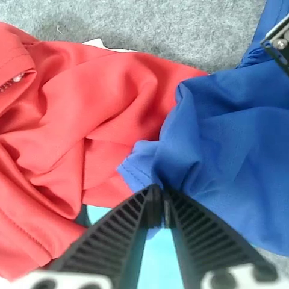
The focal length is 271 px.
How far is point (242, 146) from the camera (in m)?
0.163
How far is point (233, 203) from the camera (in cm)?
16.3
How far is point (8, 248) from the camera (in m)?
0.157
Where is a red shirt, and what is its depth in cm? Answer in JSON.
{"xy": [63, 121], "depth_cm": 15.9}
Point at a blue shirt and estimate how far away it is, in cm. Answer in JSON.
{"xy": [256, 156], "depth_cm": 16.5}
